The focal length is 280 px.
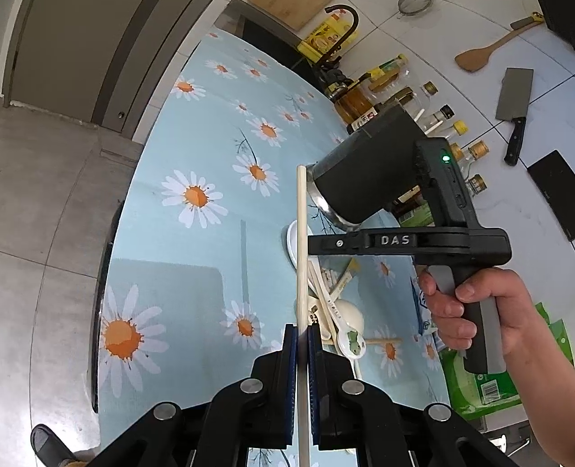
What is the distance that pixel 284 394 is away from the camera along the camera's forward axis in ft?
0.245

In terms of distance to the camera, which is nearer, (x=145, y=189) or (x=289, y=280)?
(x=145, y=189)

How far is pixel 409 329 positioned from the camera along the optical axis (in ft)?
1.193

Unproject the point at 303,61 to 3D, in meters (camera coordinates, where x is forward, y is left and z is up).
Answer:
(0.976, -0.053, 0.701)

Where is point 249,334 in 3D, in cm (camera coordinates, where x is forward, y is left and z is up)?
(19.5, 2.9, -7.4)

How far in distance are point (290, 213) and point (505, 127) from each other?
1.789ft

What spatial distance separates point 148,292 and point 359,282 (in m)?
0.252

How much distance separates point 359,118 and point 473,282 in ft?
1.963

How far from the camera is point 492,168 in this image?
46.4cm

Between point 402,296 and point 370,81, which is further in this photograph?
point 370,81

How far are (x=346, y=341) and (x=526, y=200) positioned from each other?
1.543 feet

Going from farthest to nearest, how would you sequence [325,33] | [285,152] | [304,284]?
[325,33] > [285,152] > [304,284]

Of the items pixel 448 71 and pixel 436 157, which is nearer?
pixel 436 157

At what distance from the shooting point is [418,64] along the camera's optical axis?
69.9 centimetres

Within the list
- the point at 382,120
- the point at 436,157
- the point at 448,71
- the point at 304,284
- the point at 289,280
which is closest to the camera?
the point at 304,284

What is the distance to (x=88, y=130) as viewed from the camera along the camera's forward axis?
110.2cm

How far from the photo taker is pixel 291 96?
0.542 metres

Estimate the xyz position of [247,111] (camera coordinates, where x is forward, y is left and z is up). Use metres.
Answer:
(0.376, 0.060, 0.178)

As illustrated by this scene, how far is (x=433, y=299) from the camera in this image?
201 millimetres

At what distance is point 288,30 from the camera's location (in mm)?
920

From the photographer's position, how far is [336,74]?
902mm

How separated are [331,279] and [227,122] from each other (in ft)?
0.755

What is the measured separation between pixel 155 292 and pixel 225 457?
139 mm
